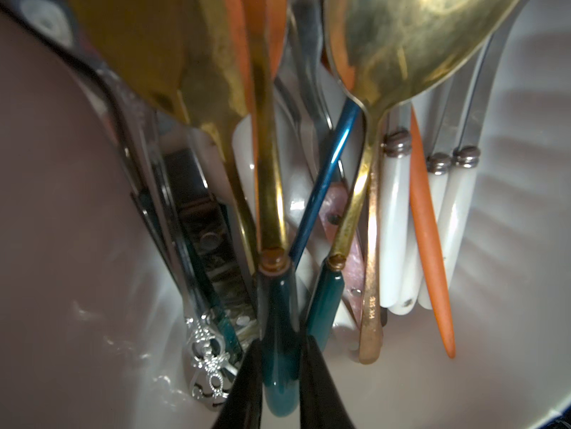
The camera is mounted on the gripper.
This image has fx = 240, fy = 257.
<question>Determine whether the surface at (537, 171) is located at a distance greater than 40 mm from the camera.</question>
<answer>Yes.</answer>
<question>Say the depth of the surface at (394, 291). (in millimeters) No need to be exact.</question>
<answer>About 116 mm.</answer>
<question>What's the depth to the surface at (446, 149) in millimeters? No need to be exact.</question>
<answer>About 93 mm.</answer>
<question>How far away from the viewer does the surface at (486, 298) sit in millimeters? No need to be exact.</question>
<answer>About 116 mm.</answer>
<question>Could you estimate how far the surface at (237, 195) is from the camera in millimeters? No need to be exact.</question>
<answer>About 77 mm.</answer>
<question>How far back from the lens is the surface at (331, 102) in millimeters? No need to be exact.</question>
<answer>About 71 mm.</answer>
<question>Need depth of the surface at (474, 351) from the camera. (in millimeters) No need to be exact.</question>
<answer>About 123 mm.</answer>
